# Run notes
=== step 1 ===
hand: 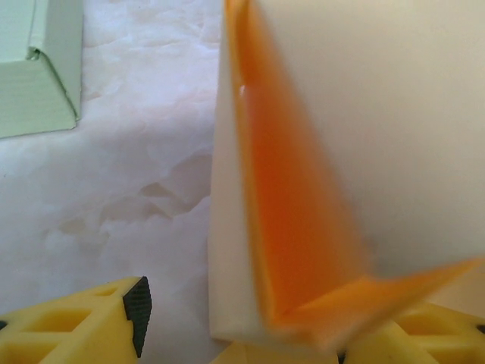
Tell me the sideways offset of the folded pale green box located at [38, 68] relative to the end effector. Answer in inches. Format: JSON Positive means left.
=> {"left_in": 3.2}
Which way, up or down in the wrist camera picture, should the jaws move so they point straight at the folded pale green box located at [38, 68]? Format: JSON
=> {"answer": "up"}
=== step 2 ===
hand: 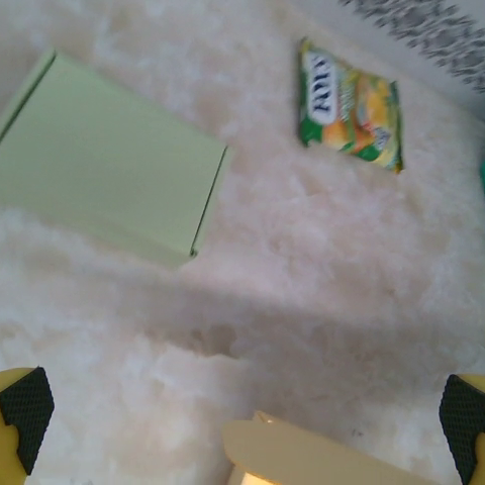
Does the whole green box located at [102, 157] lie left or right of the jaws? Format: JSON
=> {"answer": "left"}
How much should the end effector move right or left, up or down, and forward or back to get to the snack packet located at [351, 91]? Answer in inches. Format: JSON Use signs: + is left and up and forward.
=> {"left_in": -4.7, "up_in": 1.3, "forward_in": 16.4}
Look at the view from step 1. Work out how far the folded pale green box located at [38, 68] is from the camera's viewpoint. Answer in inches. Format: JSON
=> {"answer_in": 4.7}
